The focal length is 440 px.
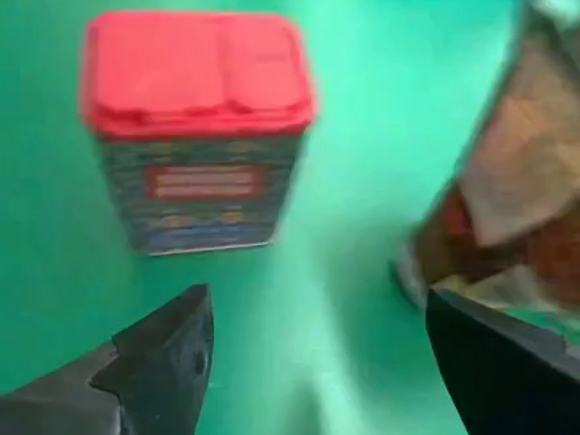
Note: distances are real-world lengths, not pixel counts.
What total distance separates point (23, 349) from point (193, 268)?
2.65 inches

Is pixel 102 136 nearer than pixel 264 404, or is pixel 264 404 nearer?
pixel 102 136

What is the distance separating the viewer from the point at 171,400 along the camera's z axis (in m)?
0.073

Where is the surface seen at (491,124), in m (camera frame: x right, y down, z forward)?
(0.071, -0.032, 0.153)

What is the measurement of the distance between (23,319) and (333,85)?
18.6 cm

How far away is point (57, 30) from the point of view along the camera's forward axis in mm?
234

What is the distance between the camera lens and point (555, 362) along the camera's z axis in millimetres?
66

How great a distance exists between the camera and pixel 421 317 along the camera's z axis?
18.3cm

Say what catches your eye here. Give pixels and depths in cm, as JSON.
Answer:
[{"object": "brown packet", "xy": [576, 214], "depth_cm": 12.5}]

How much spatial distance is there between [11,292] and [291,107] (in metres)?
0.130

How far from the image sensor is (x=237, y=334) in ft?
0.553

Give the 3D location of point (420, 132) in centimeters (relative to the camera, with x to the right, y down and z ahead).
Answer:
(7.0, -4.5, 23.5)

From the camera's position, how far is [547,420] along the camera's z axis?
6.5 centimetres

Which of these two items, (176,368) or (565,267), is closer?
(176,368)

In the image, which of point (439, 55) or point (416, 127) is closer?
point (416, 127)

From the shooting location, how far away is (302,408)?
0.158 meters

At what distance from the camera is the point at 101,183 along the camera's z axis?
0.193 metres

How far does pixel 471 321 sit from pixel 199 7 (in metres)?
0.244
